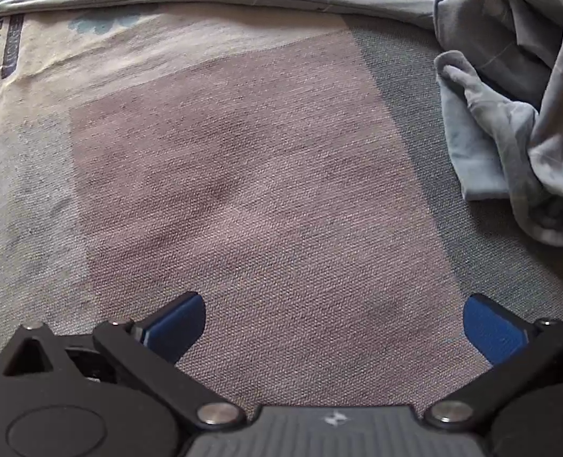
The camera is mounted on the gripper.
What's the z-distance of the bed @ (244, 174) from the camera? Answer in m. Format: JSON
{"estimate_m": 0.19}
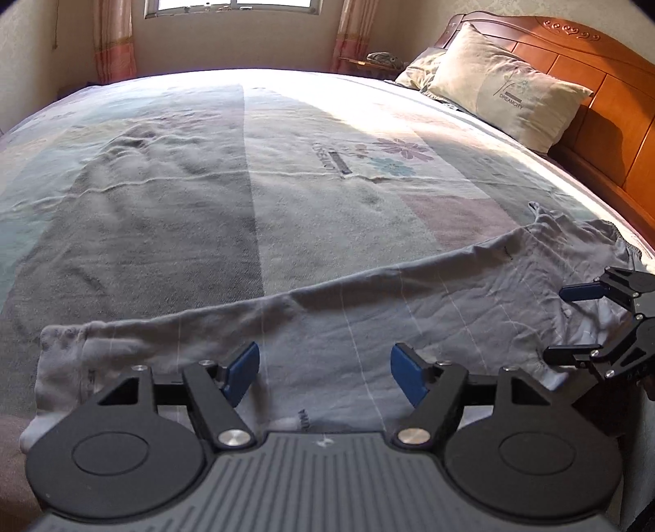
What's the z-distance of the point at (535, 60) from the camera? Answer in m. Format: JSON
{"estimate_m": 0.84}
